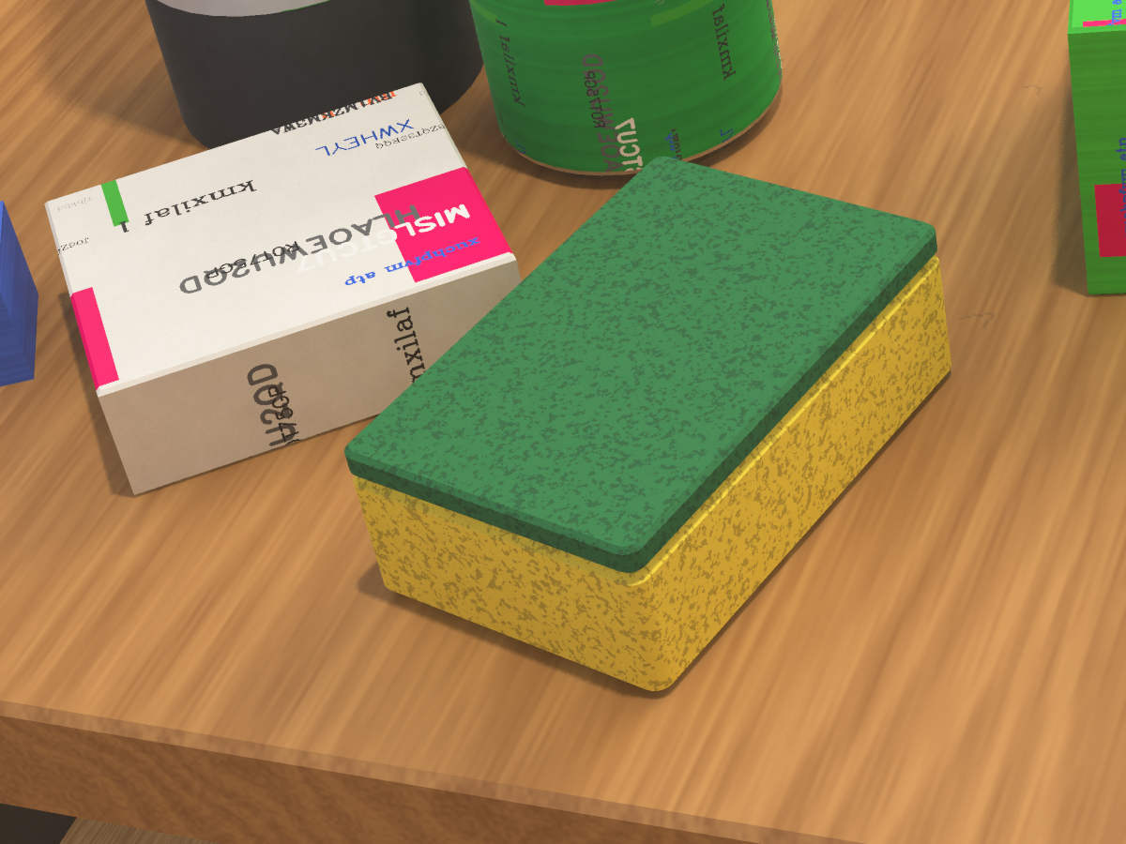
> distance camera the box located at 277,282
Round it.
about 55 cm
> Can you tell how far the spot at 130,6 is from the camera? Round it.
about 71 cm
> which of the sponge located at 654,416 and the spot at 720,158 does the camera see from farther away
the spot at 720,158
> From where this photo was taken, how far away is the spot at 161,308? Round it.
about 55 cm
> how far is the sponge located at 654,416 from the spot at 700,606 in real life
Round it.
about 3 cm
> Tell me if the spot at 73,206 is beyond 26 cm from the camera. Write 1 for yes and 0 for no.
1
